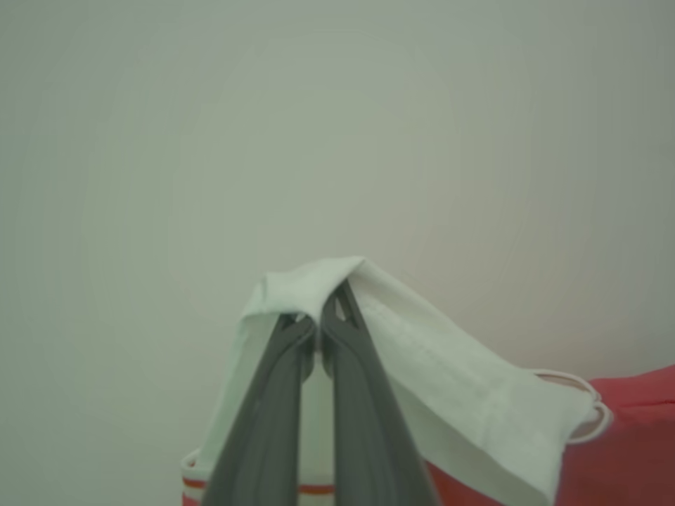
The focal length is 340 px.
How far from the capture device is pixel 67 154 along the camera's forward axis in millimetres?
285

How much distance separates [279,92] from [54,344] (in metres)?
0.276

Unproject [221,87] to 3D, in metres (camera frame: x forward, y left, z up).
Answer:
(0.308, 0.107, 0.152)

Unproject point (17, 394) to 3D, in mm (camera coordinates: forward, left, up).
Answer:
(204, 219, -97)

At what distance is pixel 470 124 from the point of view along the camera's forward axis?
0.367m

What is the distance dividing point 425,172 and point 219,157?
202mm

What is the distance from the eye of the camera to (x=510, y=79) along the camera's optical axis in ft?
1.241

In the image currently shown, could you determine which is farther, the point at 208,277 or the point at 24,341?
the point at 208,277

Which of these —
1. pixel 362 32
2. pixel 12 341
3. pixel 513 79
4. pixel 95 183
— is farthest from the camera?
pixel 513 79

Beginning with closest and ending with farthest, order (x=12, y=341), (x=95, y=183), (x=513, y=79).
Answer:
1. (x=12, y=341)
2. (x=95, y=183)
3. (x=513, y=79)

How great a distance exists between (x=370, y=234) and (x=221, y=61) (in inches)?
8.43

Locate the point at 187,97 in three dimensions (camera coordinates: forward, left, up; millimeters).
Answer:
(303, 137, 143)

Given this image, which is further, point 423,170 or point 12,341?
point 423,170

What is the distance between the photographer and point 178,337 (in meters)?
0.263

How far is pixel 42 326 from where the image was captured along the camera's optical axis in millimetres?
218

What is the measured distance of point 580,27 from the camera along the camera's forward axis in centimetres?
39.3

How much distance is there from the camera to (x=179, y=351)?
25.9 centimetres

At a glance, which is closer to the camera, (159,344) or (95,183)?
(159,344)

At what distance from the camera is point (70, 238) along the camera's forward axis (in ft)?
0.902

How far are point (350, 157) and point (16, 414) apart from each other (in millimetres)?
333

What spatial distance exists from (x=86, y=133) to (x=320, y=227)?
22.9cm

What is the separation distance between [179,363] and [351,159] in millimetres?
237

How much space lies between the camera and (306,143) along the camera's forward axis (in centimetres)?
31.8
